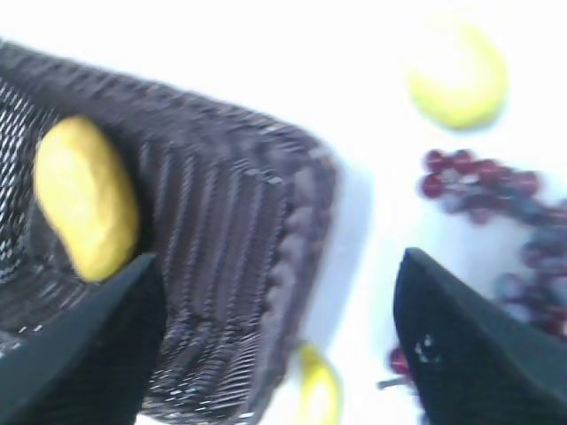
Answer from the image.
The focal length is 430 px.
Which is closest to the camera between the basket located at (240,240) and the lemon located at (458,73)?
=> lemon
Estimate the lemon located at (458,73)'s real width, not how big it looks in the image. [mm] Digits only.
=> 72
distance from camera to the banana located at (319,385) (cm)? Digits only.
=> 34.0
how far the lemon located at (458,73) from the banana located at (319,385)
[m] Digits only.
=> 0.249
